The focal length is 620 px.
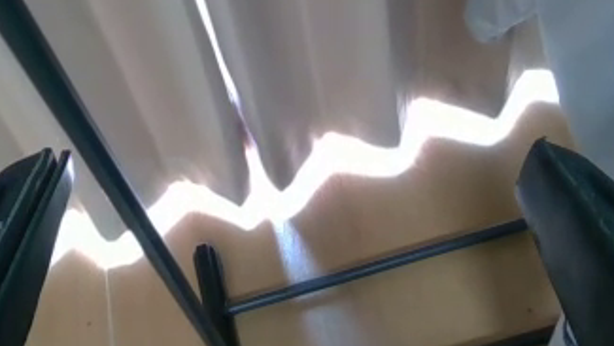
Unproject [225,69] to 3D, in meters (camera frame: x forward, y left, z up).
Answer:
(0.806, 0.109, 0.136)

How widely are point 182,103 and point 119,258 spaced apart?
0.283 meters

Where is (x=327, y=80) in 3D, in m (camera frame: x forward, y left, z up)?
(0.856, -0.025, 0.126)

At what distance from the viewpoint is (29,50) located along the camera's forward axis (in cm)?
36.0

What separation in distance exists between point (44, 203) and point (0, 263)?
3.1 centimetres

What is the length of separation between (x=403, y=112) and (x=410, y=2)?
194 millimetres

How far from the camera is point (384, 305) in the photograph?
33.52 inches

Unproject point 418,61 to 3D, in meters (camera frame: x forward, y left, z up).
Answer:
(0.888, -0.152, 0.156)

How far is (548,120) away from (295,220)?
424 millimetres

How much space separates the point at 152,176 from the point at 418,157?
41.0 cm

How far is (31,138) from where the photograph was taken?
0.815 meters

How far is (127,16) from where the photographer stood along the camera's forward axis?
708 millimetres

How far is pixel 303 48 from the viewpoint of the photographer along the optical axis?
802 mm

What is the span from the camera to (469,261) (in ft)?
2.868

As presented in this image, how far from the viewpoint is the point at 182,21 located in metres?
0.742

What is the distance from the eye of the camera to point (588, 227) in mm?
157

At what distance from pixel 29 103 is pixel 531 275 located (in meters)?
0.697

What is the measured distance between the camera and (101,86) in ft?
2.480
